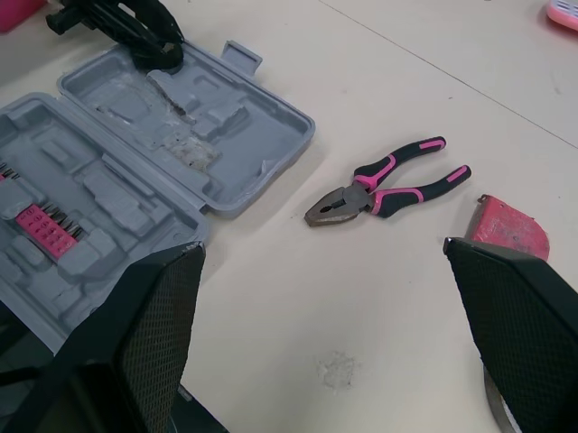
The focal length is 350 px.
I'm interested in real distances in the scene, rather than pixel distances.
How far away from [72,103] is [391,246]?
11.34 inches

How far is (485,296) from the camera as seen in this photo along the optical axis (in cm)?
8.2

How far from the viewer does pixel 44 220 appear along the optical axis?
23.7 centimetres

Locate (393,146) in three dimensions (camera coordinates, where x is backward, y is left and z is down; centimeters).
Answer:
(-32.6, -9.5, -6.6)

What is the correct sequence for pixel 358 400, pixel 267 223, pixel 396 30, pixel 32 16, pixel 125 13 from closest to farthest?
pixel 358 400 → pixel 267 223 → pixel 125 13 → pixel 32 16 → pixel 396 30

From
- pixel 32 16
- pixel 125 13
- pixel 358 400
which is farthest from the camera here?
pixel 32 16

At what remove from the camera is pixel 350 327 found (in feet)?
0.799

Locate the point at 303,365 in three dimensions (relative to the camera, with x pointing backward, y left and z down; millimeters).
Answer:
(-229, -9, 96)

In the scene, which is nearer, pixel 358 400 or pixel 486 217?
pixel 358 400

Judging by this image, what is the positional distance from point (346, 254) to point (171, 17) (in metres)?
0.275

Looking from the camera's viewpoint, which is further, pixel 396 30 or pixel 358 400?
pixel 396 30

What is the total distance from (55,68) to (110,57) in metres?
0.061

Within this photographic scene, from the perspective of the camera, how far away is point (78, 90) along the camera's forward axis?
12.15 inches

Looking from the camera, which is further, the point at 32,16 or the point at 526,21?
the point at 526,21

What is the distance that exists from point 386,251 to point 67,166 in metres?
0.255

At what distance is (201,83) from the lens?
12.78 inches

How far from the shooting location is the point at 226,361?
22.5cm

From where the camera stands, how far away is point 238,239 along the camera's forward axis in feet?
0.864

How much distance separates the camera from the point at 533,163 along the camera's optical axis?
1.104ft

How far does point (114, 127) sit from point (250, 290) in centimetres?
17.4

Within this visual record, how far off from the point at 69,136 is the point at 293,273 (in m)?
0.211

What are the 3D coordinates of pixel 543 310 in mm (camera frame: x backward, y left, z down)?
(-63, -45, 17)

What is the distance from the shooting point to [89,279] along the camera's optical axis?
0.744ft
